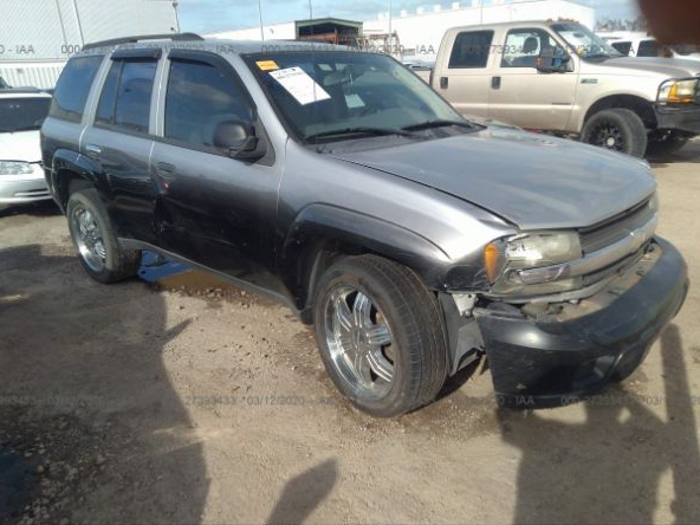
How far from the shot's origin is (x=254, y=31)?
2538 centimetres

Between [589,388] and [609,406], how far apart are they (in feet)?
2.11

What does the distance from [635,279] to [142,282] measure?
3926 mm

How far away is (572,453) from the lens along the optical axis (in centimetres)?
270

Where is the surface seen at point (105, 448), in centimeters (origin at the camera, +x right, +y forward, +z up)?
(-121, 288, -92)

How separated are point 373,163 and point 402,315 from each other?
0.79 meters

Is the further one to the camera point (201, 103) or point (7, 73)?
point (7, 73)

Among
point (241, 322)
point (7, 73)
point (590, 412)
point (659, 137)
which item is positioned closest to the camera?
point (590, 412)

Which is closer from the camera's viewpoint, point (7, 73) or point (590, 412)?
point (590, 412)

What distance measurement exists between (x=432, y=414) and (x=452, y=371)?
37 centimetres

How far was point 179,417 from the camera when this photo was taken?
10.2 feet

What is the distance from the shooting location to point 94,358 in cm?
378

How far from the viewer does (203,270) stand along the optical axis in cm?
387

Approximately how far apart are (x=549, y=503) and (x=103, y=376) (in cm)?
262

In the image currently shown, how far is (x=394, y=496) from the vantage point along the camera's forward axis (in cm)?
252

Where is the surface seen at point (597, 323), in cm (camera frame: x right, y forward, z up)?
(106, 248, -26)

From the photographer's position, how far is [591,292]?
2.62 metres

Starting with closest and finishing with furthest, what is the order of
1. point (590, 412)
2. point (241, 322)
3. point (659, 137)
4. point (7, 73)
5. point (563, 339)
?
1. point (563, 339)
2. point (590, 412)
3. point (241, 322)
4. point (659, 137)
5. point (7, 73)

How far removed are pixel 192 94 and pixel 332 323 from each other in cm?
179

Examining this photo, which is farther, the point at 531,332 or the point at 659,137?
the point at 659,137

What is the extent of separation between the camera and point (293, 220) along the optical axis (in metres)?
3.05

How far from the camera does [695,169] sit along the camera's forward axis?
322 inches

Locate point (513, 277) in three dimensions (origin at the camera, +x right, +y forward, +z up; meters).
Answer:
(0.69, 2.43, -0.06)
